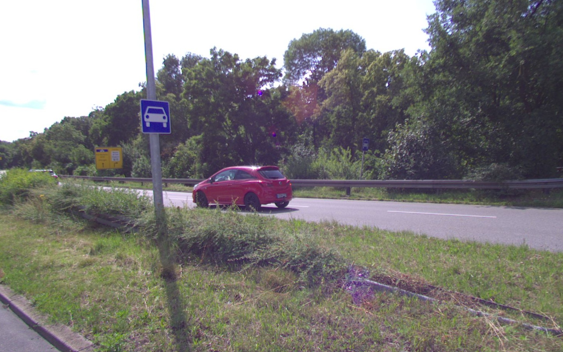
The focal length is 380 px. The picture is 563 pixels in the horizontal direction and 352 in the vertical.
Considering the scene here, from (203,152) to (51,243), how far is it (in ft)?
72.0

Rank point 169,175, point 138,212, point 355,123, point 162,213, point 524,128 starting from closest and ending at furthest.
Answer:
point 162,213, point 138,212, point 524,128, point 169,175, point 355,123

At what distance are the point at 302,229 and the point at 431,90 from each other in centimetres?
1238

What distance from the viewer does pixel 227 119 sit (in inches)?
949

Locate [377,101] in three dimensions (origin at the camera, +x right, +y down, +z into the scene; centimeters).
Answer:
(925, -700, 3633)

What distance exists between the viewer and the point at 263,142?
25711 mm

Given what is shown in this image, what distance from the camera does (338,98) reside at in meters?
39.7

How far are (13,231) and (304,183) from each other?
7.72 meters

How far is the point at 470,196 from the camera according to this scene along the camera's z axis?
13963 mm

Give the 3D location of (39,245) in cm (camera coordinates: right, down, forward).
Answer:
(-462, 128, 729)

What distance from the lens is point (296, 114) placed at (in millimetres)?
49965

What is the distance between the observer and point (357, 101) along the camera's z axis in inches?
1530

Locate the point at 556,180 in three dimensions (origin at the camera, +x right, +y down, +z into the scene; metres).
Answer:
(11.53, 0.17, 15.75)

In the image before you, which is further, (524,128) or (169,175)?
(169,175)

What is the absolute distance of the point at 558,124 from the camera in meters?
13.8

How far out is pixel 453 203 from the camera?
13873mm

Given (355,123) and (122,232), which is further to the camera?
(355,123)

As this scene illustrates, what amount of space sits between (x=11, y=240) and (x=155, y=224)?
361cm

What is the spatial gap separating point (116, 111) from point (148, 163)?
4538 cm

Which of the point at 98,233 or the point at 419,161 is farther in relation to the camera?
the point at 419,161

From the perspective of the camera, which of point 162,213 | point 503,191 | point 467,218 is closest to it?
point 162,213

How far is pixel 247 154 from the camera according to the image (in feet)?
85.0

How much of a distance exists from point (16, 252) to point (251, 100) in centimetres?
2042
